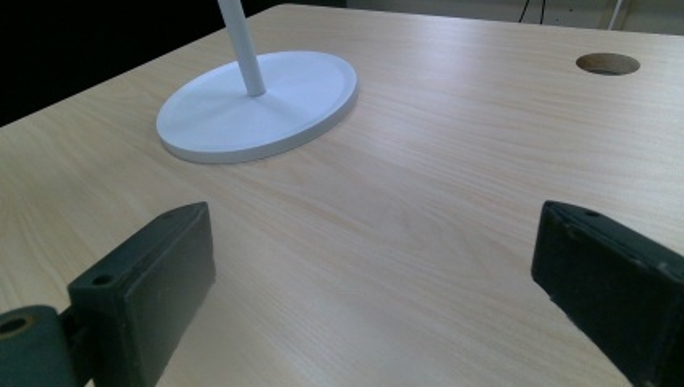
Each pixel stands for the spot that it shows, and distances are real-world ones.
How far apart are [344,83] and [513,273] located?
239 mm

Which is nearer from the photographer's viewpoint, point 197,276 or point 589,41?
point 197,276

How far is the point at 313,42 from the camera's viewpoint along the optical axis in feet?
1.56

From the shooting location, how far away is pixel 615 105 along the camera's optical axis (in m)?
0.28

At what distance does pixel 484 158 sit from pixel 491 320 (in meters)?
0.12

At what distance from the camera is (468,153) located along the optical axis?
25.8cm

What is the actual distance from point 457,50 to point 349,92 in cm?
15.4

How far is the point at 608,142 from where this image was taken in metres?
0.24

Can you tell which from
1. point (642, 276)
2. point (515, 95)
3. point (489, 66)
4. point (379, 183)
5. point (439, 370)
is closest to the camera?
point (642, 276)

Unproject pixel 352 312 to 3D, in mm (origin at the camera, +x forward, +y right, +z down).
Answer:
(179, 6, 61)

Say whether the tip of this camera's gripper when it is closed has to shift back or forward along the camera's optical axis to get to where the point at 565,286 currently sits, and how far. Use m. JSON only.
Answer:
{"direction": "back", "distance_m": 0.031}

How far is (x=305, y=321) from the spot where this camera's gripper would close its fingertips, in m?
0.09

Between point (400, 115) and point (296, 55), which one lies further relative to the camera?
point (296, 55)

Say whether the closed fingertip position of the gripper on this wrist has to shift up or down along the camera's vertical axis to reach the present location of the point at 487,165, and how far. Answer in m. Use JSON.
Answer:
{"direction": "up", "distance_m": 0.026}

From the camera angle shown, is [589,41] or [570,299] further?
[589,41]

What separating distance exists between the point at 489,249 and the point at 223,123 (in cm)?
25.2

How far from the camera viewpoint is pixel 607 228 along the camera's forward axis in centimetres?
7.5

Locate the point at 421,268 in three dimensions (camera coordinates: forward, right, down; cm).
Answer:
(19.2, 4.4, 4.1)

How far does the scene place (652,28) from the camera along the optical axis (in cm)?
108.8

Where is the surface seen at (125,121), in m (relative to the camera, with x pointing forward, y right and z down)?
(0.385, -0.239, -0.079)

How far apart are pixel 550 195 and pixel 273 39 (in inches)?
17.25

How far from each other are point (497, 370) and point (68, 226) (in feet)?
0.99

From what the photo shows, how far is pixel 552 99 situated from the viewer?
29.6 cm

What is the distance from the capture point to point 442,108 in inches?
12.12

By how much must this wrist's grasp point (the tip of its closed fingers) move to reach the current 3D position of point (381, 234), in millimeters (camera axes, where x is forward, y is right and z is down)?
(102, 16, 19)

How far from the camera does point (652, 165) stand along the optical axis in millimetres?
223

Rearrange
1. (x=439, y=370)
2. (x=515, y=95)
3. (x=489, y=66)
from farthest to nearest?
(x=489, y=66) > (x=515, y=95) > (x=439, y=370)
